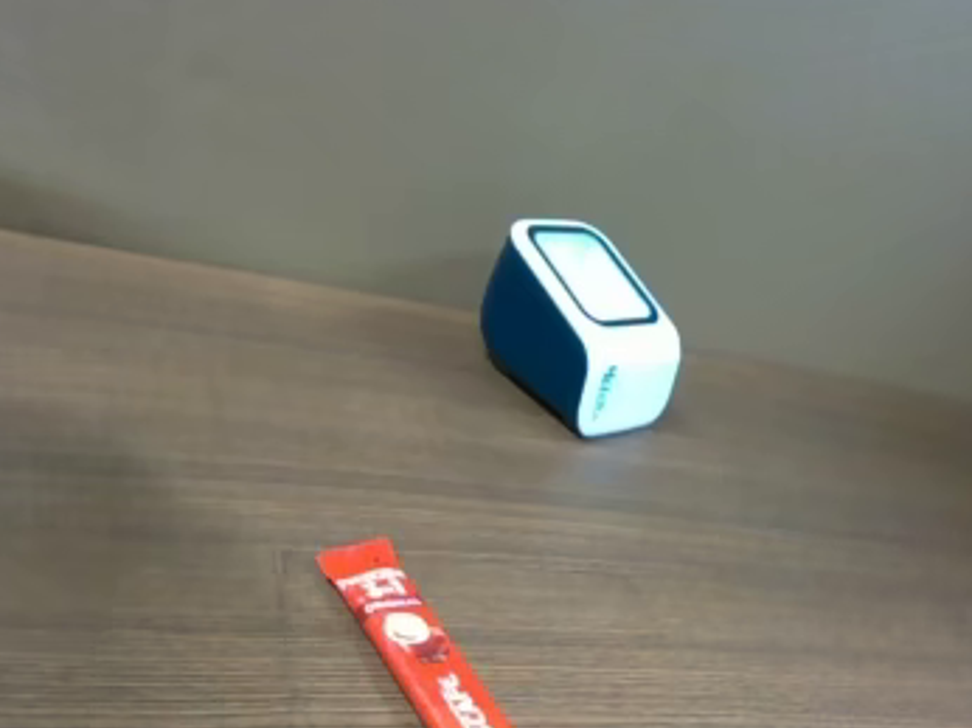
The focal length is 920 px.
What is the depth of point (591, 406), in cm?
53.1
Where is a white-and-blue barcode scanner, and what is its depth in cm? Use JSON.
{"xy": [577, 327], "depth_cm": 51.6}
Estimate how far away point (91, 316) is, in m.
0.494
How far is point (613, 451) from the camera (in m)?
0.543
